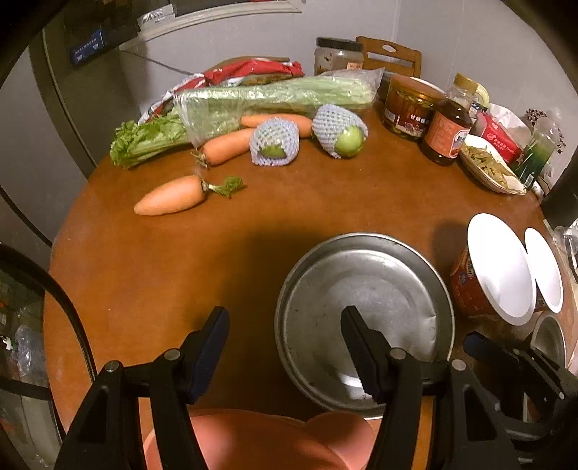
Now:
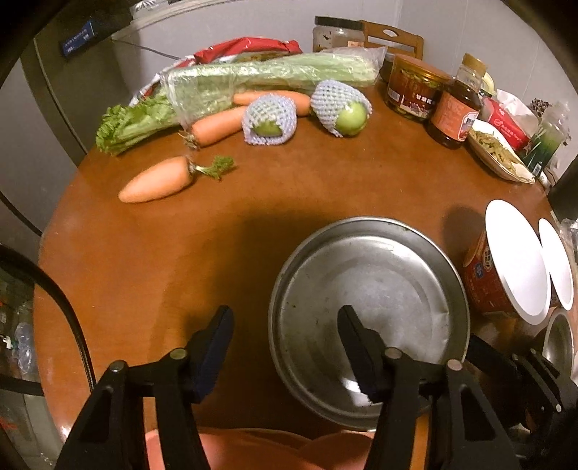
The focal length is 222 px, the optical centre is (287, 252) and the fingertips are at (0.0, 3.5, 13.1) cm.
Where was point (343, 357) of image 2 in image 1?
[342, 356]
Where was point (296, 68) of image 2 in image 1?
[298, 93]
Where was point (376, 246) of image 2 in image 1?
[369, 258]
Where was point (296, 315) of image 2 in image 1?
[298, 318]
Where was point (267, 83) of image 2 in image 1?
[272, 107]
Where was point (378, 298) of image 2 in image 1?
[370, 304]
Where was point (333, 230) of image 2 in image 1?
[331, 245]
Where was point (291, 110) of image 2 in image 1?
[294, 134]
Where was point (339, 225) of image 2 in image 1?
[336, 240]
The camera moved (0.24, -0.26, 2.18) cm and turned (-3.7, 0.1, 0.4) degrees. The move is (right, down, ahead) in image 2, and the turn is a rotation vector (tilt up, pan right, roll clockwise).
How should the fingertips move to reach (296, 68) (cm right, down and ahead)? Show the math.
Same point in image 1: (298, 93)
Lens distortion: too large to triangulate
Depth ≈ 18.9 cm
Right of the camera ≈ 1.0 cm
Down from the camera ≈ -21.1 cm
Offset = (right, down, depth) − fingertips = (1.0, -21.1, 18.9) − (0.0, 3.5, 13.1) = (1.0, -24.6, 5.8) cm
Is that point where the fingertips would close? no
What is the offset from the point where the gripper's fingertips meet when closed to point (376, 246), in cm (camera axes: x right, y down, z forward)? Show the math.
Same point in image 1: (369, 258)
Lens distortion: small
Without the rotation = (369, 258) rotated by (3.7, -0.1, -0.4) degrees = (369, 243)
Disparity in x = 369 − 376 = -7 px, too small to triangulate
Depth ≈ 15.5 cm
Right of the camera ≈ 6.6 cm
Down from the camera ≈ -0.5 cm
Offset = (right, down, depth) − fingertips = (6.6, -0.5, 15.5) − (0.0, 3.5, 13.1) = (6.6, -4.0, 2.4) cm
Is that point where the fingertips would close? no
